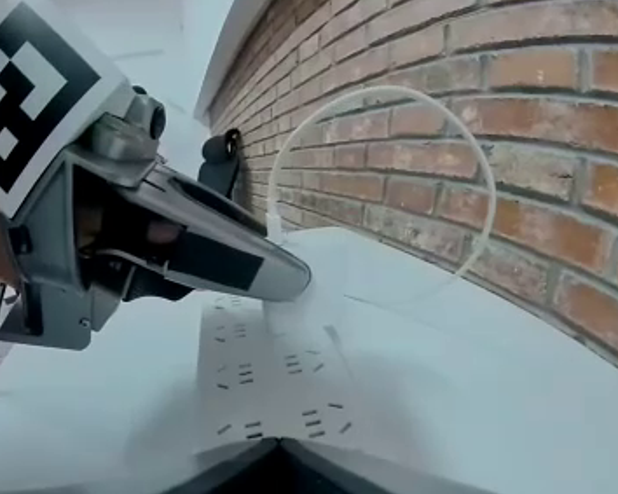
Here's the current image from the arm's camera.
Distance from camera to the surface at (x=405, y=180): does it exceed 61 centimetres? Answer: no
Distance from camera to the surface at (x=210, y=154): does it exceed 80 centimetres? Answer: yes
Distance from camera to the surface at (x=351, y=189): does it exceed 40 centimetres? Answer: yes
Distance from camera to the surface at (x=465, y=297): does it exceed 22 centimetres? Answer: yes
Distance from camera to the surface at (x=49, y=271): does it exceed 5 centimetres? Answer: yes
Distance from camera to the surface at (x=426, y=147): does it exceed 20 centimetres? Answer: yes
